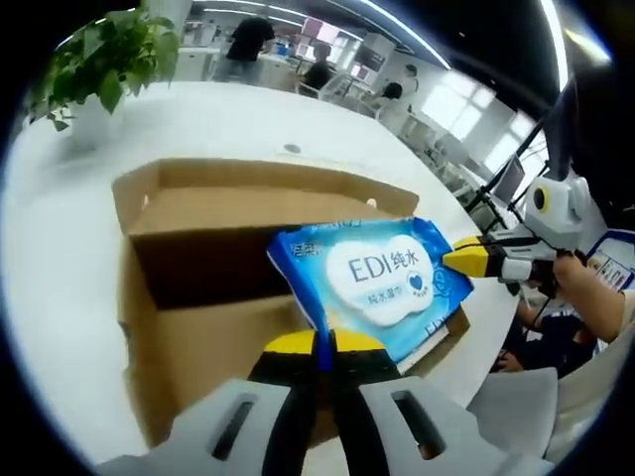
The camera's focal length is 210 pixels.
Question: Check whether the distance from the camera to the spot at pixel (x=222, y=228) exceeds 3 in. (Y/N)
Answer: Y

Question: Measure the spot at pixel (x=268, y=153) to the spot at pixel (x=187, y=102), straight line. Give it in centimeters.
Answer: approximately 37.0 cm

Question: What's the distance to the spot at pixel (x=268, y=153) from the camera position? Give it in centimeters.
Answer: approximately 38.7 cm

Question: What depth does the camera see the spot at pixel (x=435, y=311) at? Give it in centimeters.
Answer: approximately 15.5 cm

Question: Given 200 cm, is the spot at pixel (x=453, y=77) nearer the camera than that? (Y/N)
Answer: N

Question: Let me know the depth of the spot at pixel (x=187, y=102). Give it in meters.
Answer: approximately 0.420 m

